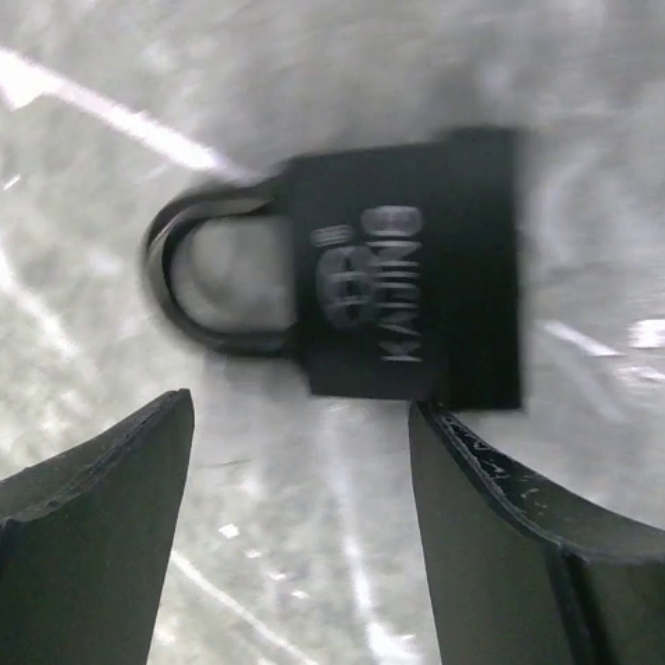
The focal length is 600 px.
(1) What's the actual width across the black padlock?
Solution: 53 mm
